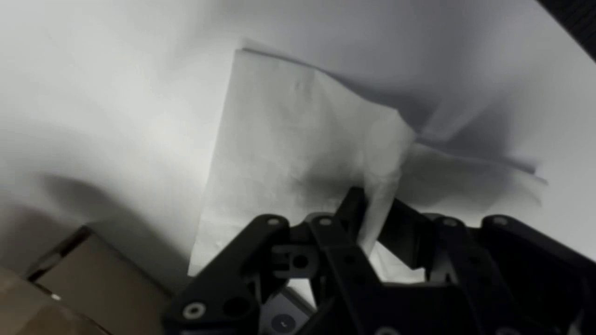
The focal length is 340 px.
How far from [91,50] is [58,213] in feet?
0.279

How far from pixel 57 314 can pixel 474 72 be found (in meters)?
0.187

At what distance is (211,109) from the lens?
154 millimetres

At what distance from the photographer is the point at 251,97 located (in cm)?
15.0

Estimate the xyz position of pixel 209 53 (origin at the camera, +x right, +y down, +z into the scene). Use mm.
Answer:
(-39, -49, 146)

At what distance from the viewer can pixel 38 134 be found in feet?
0.525

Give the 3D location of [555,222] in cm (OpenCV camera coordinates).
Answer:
(12.6, 2.6, 17.0)

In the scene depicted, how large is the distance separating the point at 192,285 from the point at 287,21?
10.7cm

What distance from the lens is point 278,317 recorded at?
0.106 m

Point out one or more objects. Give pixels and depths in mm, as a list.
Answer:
- napkin (270, 139): 156 mm

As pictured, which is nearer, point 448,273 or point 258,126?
point 448,273

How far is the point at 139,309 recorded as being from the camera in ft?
0.532

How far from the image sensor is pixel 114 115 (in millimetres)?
156

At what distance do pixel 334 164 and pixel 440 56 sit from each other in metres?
0.064

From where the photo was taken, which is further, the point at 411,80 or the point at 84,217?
the point at 84,217

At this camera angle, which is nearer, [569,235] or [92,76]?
[92,76]

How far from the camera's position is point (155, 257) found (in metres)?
0.181

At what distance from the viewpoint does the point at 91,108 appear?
155mm
